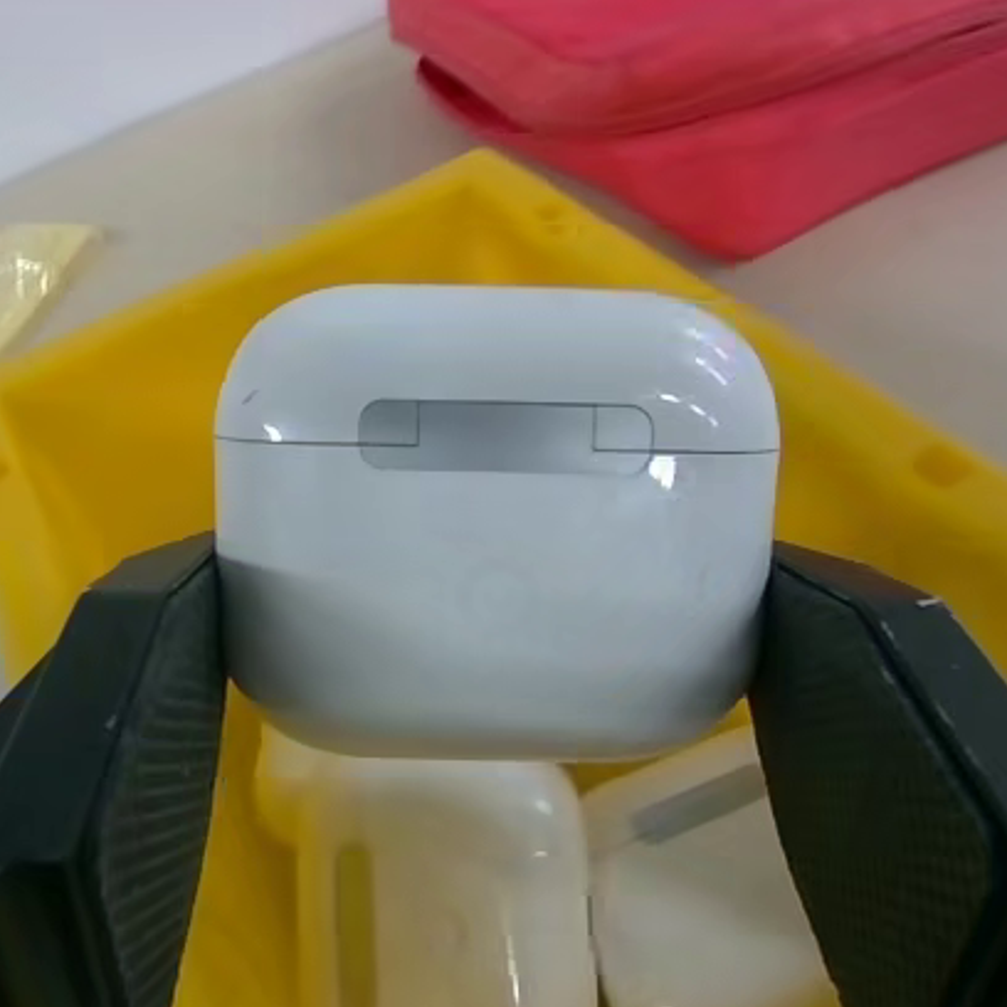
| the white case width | 2.0 inches |
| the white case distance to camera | 3.4 inches |
